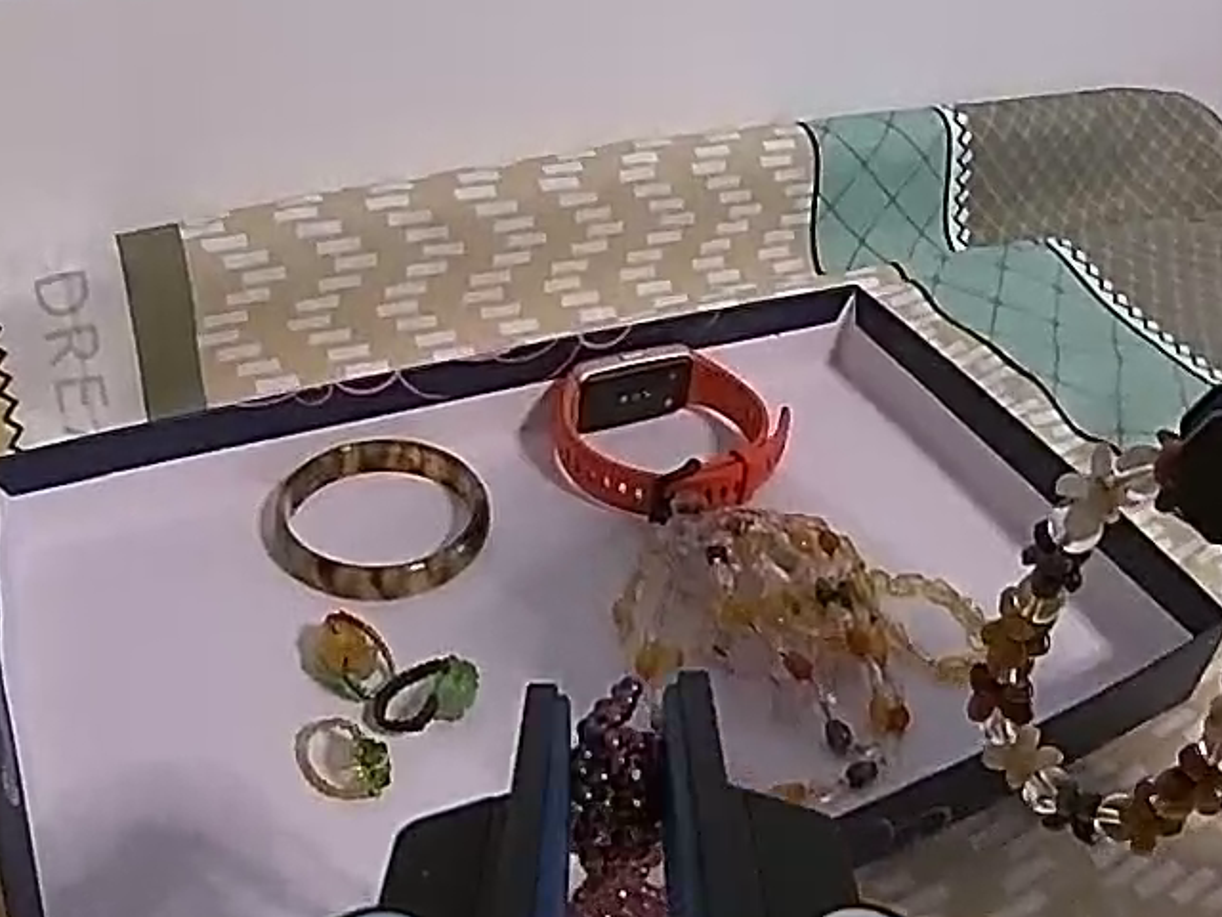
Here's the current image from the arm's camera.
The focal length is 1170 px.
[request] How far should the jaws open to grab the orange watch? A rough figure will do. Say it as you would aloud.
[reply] seven centimetres
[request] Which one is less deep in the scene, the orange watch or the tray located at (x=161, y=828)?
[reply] the tray
